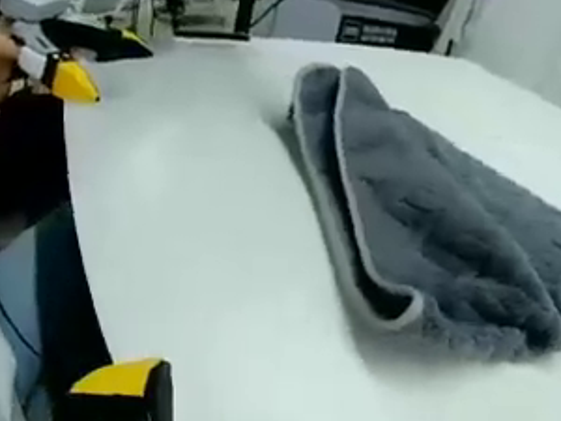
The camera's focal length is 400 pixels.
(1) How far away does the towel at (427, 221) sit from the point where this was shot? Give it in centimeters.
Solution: About 28.1 cm
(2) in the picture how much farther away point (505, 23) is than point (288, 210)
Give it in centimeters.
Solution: About 197.3 cm
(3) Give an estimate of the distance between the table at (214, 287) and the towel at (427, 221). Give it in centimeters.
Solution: About 16.1 cm
